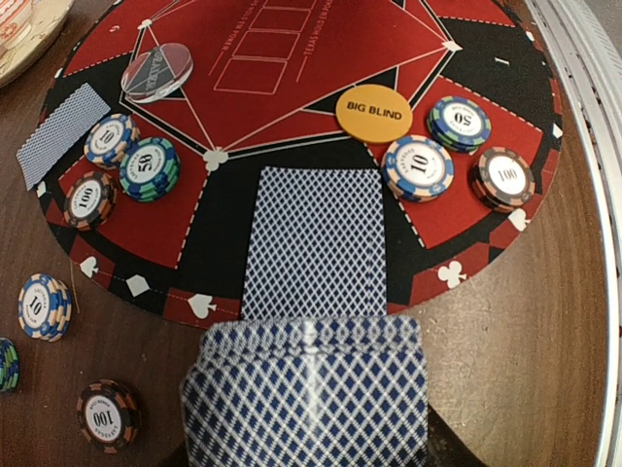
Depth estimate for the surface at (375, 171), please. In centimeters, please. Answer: 17.9 cm.
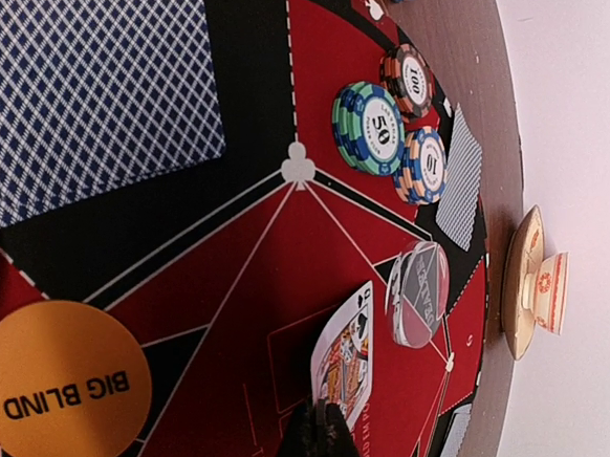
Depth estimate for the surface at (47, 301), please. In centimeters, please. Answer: 6.7 cm.
